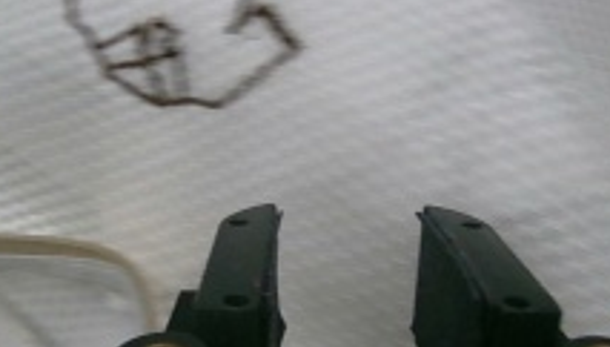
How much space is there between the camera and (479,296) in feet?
0.25

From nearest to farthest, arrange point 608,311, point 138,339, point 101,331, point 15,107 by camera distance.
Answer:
point 138,339
point 608,311
point 101,331
point 15,107

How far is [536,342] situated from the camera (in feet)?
0.24

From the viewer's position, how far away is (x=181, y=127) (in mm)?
170

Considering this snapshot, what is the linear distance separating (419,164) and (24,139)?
0.369 feet

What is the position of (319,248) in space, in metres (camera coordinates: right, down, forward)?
(0.003, 0.017, 0.142)

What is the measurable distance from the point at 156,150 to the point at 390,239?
0.07 meters

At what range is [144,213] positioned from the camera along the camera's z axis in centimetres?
16.6

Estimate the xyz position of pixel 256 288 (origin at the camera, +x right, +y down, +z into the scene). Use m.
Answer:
(-0.006, 0.015, 0.080)

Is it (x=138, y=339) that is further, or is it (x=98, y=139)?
(x=98, y=139)

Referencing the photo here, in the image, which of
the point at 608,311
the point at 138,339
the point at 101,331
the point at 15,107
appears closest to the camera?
the point at 138,339

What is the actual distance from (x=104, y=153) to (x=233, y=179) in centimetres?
3.9

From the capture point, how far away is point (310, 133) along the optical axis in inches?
6.30

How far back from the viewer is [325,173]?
0.15m

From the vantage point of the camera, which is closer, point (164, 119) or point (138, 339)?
point (138, 339)

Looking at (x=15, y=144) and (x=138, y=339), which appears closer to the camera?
(x=138, y=339)

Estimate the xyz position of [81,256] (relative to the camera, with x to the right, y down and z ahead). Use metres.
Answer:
(-0.060, 0.023, 0.166)

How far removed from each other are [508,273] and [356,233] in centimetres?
6.0

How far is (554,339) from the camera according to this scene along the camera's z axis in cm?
7.3

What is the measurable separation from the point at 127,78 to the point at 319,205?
69 millimetres

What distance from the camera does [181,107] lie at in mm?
172

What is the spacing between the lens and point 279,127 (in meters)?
0.16

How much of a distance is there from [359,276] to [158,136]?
2.81 inches
